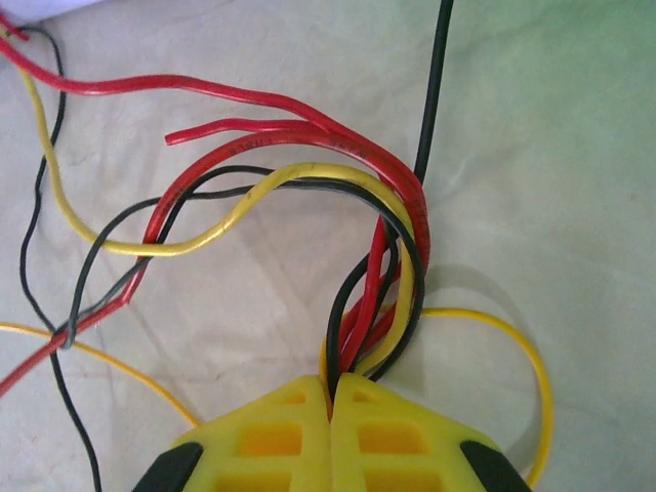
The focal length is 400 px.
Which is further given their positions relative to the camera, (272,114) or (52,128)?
(52,128)

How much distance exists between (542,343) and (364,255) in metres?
0.044

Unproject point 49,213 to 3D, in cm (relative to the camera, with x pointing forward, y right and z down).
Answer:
(16.0, -11.0, -1.4)

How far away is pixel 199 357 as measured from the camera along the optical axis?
0.121 m

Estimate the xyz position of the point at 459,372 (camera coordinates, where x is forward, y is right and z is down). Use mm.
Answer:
(89, 30, 28)

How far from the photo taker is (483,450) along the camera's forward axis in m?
0.061

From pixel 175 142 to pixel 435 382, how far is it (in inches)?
4.08

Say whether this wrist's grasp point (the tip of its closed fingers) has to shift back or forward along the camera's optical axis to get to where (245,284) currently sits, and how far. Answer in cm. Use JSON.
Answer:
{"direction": "forward", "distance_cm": 2.3}

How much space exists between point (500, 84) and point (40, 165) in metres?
0.175

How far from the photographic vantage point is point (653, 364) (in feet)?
0.246

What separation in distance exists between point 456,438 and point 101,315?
0.122 meters

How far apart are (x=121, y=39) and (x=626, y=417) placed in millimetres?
188

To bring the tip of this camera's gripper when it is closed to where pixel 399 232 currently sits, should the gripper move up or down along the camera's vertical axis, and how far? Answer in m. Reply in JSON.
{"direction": "up", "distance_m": 0.038}

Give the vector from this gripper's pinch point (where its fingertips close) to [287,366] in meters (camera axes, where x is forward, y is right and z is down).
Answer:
(0.015, -0.011, -0.003)

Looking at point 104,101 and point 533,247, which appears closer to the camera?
point 533,247

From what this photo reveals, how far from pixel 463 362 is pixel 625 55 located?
7.2 centimetres

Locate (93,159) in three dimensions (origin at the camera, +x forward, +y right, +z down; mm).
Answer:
(151, -87, -33)

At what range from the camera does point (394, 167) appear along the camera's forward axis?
0.086 m

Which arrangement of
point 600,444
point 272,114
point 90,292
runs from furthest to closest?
1. point 90,292
2. point 272,114
3. point 600,444

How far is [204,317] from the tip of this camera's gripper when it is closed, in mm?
49

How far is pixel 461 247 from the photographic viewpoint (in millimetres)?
92

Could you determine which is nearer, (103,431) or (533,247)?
(533,247)

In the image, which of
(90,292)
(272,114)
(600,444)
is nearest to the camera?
(600,444)

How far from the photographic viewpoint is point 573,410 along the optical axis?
80mm

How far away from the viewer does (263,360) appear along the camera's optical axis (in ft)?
0.366

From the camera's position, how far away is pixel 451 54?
0.096m

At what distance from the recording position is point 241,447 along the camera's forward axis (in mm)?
68
